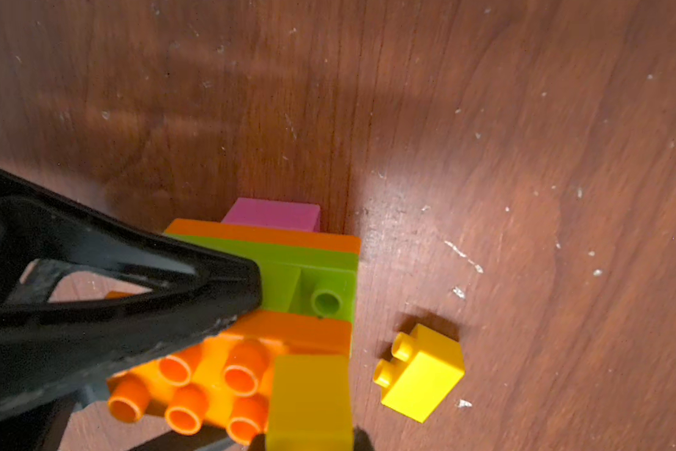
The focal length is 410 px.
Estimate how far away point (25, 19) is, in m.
0.130
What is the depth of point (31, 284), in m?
0.120
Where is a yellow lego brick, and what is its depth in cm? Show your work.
Location: (422, 372)
Endpoints: (394, 408), (443, 335)
Span in pixels = √((443 - 394)² + (408 - 335)²) = 88 px
True span ≈ 3.3 cm
Distance = focal length · true span / span in pixels = 410 · 3.3 / 88 = 15.4 cm
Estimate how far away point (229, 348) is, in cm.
10.3
